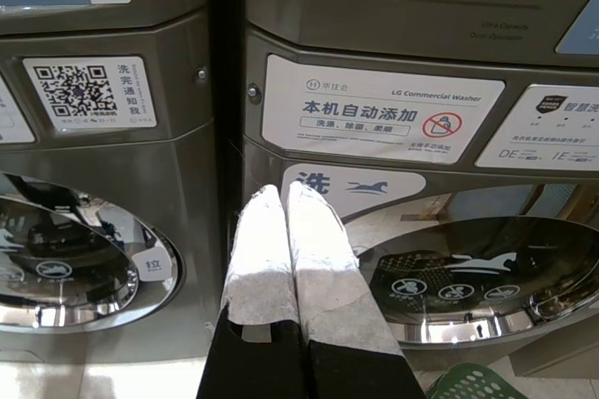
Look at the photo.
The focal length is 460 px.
Question: Which way should the wrist camera pan, right or left, to push the washer at pixel (499, 171) out of the image soonest?
Answer: left

Question: From the point of view of a person staring straight into this camera, is the washer at pixel (499, 171) toward their left or right?
Answer: left

